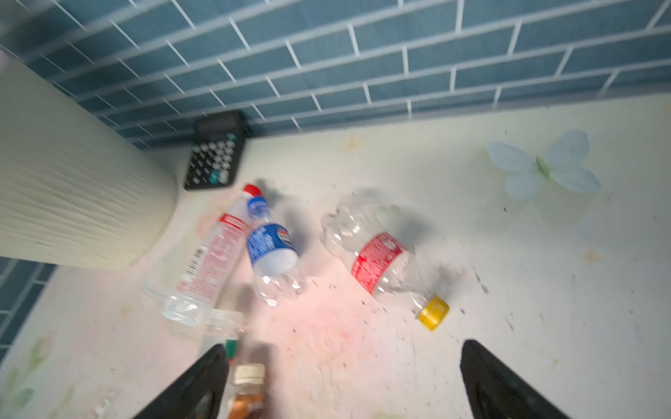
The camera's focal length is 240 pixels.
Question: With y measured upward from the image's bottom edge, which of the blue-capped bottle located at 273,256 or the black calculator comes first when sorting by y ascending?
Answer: The blue-capped bottle

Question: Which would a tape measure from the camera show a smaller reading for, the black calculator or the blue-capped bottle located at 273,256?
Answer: The blue-capped bottle

